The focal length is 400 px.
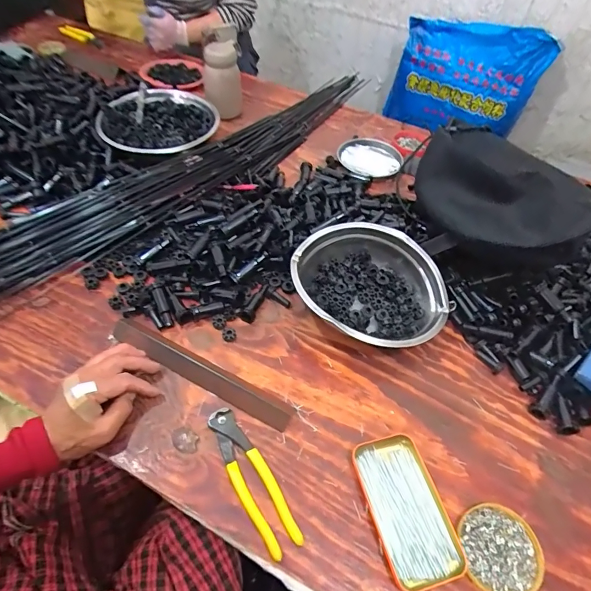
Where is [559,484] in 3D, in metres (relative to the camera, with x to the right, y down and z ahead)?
(0.308, 0.220, 0.470)

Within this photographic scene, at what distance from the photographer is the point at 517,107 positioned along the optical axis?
149.1 centimetres

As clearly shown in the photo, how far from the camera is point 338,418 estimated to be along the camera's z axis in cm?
50.3

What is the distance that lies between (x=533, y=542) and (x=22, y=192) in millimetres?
901

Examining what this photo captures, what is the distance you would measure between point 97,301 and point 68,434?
22.4cm

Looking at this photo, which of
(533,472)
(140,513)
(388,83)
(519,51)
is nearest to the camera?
(533,472)

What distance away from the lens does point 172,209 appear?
68.6 cm

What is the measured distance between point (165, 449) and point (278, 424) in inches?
5.30

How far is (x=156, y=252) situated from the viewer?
63.6 centimetres

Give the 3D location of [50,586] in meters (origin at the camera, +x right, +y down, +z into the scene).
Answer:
(-0.261, 0.311, 0.430)

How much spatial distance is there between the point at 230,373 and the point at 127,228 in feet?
1.010

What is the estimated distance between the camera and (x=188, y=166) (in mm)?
734

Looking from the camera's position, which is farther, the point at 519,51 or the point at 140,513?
the point at 519,51

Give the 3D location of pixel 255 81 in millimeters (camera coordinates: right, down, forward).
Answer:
(-108, -581, 1095)

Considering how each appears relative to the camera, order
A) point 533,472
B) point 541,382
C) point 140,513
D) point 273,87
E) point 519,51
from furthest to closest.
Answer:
point 519,51 > point 273,87 > point 140,513 > point 541,382 > point 533,472

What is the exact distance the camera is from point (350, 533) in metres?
0.426

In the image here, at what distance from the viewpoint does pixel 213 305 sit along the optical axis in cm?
58.3

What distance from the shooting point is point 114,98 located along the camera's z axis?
0.874 m

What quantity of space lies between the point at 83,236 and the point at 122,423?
32.5cm

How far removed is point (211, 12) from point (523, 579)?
1.538 metres

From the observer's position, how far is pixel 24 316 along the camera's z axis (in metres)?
0.572

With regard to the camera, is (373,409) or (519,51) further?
(519,51)

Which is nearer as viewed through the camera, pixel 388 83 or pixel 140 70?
pixel 140 70
